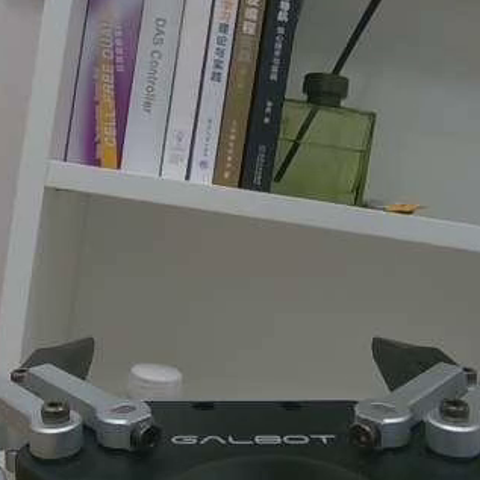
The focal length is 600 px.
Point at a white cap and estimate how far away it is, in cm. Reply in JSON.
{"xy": [152, 382], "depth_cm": 42.9}
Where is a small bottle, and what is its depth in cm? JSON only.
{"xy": [324, 137], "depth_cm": 52.6}
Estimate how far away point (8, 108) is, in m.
0.64
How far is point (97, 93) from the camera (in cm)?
45.9
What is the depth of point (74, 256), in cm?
61.6
